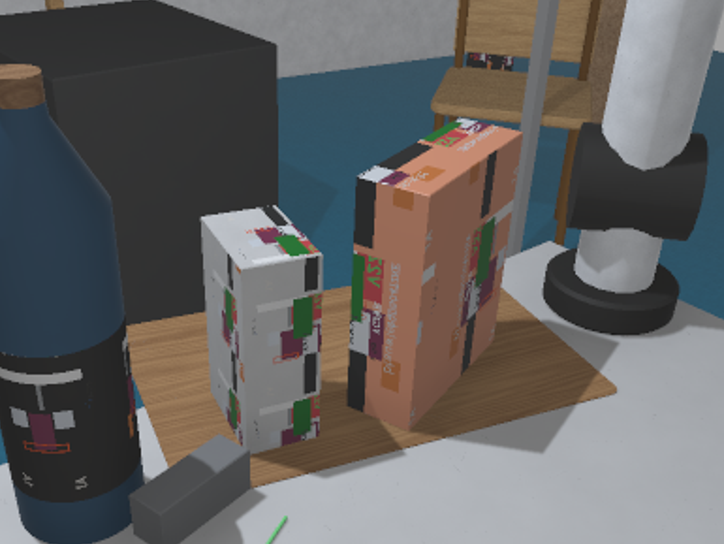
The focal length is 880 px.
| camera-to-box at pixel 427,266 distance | 650 millimeters. |
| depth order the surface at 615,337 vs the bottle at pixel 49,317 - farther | The surface at 615,337. |
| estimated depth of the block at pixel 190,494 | 586 millimeters. |
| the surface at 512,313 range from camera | 894 millimeters. |
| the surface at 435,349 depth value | 713 millimeters. |
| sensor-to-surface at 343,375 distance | 782 millimeters. |
